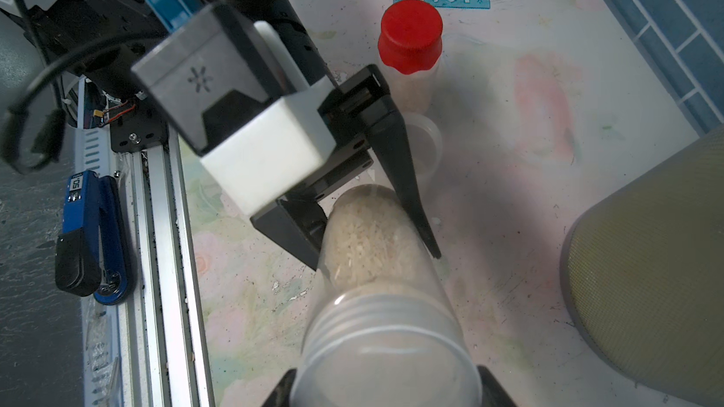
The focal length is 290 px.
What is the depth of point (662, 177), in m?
0.24
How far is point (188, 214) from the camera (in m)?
0.39
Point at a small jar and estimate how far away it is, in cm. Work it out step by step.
Location: (411, 22)
Endpoints: (378, 53), (440, 58)
Apparent span = √((440 - 378)² + (58 - 53)²) = 62 px
True span ≈ 6.9 cm
Distance from the camera = focal length × true span / apparent span = 290 × 6.9 / 62 = 32.3 cm
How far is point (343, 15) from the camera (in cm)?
48.8
